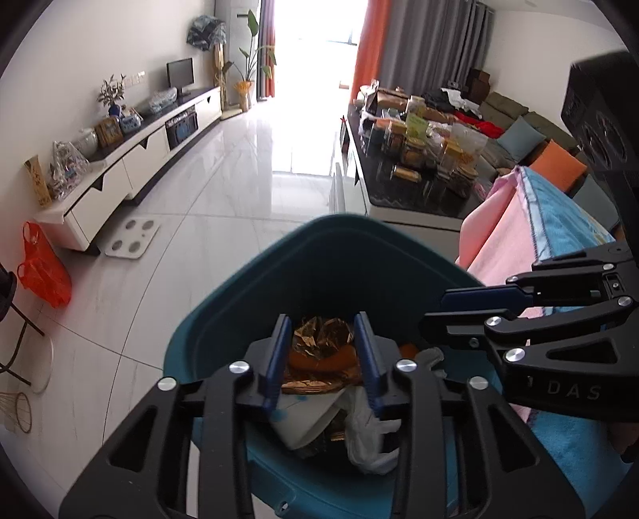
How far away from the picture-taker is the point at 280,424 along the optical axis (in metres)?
0.150

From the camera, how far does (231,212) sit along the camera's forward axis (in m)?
1.212

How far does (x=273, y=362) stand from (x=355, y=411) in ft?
0.428

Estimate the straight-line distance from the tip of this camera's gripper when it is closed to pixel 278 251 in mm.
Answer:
59

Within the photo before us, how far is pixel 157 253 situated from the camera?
96.3 centimetres

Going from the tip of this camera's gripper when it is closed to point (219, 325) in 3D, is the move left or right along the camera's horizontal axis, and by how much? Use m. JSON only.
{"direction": "left", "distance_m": 0.059}

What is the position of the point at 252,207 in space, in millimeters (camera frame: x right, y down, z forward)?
(-370, -275, 1263)

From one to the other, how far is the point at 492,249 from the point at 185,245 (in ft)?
3.737

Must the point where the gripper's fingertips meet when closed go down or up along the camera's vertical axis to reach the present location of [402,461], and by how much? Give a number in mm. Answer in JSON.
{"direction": "down", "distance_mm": 18}

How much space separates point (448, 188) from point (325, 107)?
8.578 ft

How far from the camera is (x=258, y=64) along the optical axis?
2314 mm

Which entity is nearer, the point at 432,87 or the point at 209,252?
the point at 209,252

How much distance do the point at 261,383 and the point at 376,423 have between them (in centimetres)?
13.9

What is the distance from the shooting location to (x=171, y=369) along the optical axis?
0.305 ft

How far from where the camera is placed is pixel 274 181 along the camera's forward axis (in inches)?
57.21

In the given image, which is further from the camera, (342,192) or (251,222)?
(342,192)

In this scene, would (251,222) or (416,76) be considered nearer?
(251,222)

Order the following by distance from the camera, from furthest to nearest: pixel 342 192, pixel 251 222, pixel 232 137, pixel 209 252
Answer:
pixel 232 137 > pixel 342 192 > pixel 251 222 > pixel 209 252

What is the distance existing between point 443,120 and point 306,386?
7.533ft

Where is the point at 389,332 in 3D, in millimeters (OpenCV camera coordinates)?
(67, 73, 230)

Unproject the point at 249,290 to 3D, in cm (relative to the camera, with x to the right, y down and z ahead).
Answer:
(-4.5, 2.0, 14.7)

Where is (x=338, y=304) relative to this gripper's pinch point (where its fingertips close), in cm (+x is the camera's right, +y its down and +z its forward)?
(1.6, 0.8, 9.6)

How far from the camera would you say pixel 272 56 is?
90.69 inches

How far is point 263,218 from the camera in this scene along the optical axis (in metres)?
1.204

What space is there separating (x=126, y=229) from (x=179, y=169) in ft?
2.138

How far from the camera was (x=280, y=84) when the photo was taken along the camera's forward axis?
286.2 cm

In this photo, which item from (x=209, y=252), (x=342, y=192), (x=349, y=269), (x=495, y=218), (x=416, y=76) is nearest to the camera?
(x=349, y=269)
